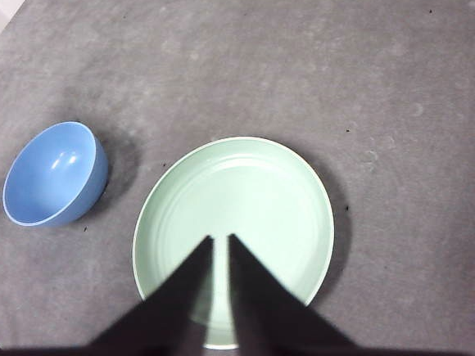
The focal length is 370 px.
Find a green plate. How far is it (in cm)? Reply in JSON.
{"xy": [248, 187], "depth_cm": 37.8}
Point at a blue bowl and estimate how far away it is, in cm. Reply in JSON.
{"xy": [57, 176], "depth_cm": 48.9}
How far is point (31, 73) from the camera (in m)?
0.658
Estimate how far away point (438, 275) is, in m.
0.285
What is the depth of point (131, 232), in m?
0.417
